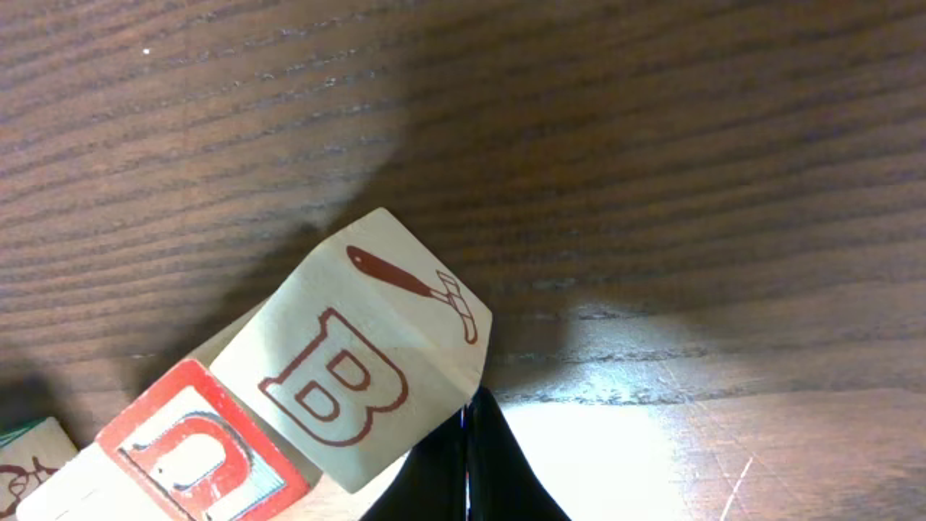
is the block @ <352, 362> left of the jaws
yes
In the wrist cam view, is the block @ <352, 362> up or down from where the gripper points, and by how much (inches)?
up: 1.2
